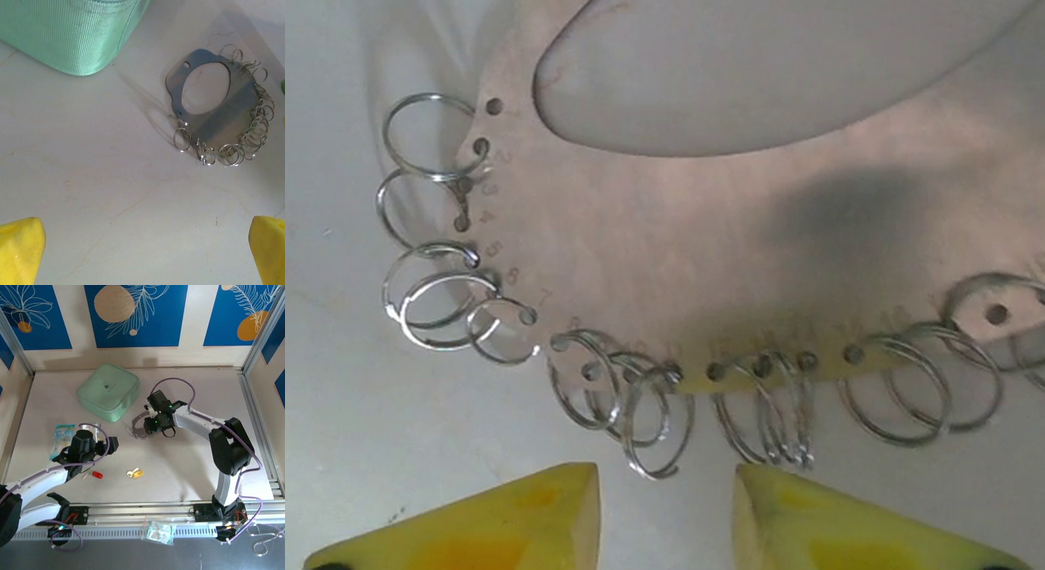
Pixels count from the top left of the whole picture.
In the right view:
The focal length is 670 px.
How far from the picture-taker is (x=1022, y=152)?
0.424ft

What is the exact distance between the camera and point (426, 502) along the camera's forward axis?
0.17 m

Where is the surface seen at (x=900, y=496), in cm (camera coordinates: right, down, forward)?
(5.0, 4.5, 14.4)

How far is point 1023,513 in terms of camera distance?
0.453 ft

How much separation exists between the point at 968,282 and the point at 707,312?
54 mm

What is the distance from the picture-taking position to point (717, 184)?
0.472 feet

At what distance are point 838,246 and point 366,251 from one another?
0.377 feet

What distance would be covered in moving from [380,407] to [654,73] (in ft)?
0.36

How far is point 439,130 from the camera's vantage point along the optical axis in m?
0.16

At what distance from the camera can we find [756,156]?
0.463ft

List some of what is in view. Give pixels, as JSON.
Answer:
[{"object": "keyring", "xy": [762, 372]}]

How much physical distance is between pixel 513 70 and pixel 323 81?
53mm

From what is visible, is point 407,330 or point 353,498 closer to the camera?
point 407,330

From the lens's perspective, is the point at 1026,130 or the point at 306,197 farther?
the point at 306,197

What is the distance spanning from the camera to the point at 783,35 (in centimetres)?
13.7

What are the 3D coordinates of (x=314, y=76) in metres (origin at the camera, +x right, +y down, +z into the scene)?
(-0.089, -0.053, 0.164)

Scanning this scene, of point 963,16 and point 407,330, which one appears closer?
point 963,16

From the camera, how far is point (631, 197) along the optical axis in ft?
0.49
